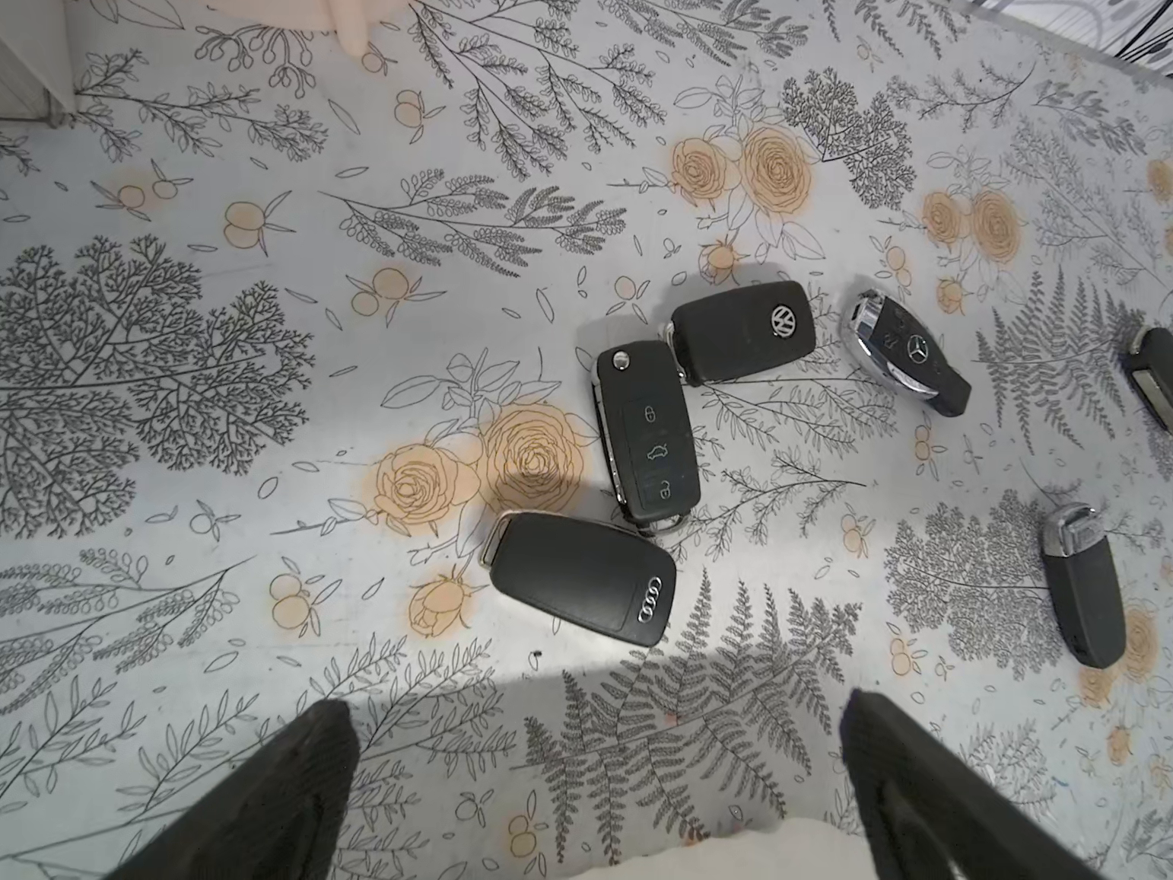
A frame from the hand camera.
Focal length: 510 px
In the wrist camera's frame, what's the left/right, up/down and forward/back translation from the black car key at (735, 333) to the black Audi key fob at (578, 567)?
left: 2.5 in, down: 3.2 in, back: 1.2 in
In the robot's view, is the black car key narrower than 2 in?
yes
